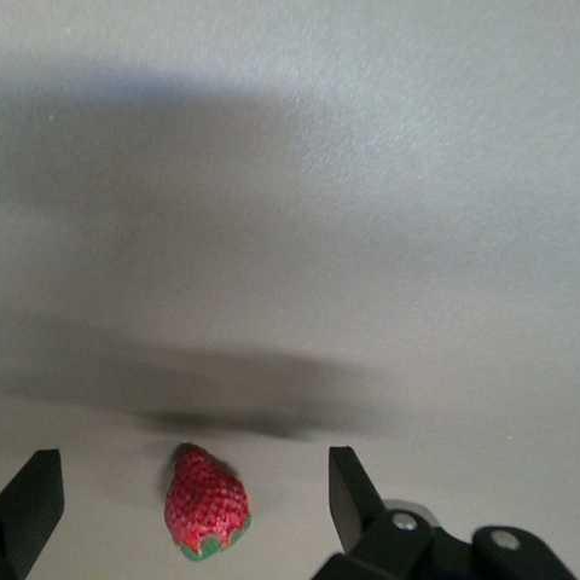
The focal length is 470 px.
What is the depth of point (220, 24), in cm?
13.2
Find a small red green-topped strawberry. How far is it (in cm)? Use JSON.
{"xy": [207, 502], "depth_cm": 16.8}
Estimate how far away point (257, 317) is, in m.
0.163
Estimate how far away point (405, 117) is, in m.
0.142
